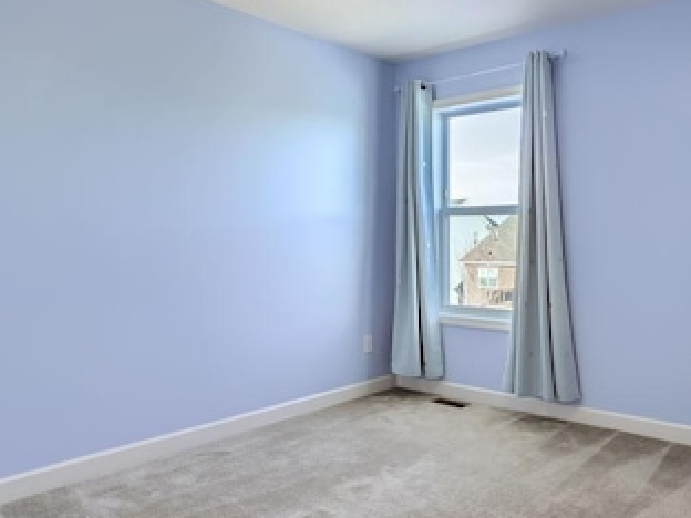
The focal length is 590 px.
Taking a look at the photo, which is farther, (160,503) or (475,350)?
(475,350)

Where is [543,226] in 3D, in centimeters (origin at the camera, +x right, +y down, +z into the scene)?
(123, -20, 345)

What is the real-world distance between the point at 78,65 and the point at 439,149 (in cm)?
232

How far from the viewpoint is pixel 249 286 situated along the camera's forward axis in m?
3.62

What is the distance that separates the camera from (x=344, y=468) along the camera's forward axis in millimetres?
2944

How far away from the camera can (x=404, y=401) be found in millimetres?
4050

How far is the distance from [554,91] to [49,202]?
276 cm

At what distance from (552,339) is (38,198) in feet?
8.97

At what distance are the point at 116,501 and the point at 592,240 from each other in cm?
271

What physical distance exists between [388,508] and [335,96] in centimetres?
264

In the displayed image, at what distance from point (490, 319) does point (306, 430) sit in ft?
4.47

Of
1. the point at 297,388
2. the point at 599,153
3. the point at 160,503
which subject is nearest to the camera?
the point at 160,503

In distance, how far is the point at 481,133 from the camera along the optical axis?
4075 millimetres

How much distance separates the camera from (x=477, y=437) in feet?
10.7

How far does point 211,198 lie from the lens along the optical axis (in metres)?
3.43

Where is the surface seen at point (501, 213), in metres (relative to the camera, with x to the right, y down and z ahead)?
(1.09, -0.32, 3.92)

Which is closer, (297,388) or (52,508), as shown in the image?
(52,508)

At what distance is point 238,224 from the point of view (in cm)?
356

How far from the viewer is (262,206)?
3.67 metres

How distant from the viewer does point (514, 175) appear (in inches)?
151

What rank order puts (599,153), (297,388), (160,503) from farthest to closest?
(297,388) → (599,153) → (160,503)

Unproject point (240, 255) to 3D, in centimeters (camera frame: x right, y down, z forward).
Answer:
(-57, -3, 358)

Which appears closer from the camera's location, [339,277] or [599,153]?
[599,153]
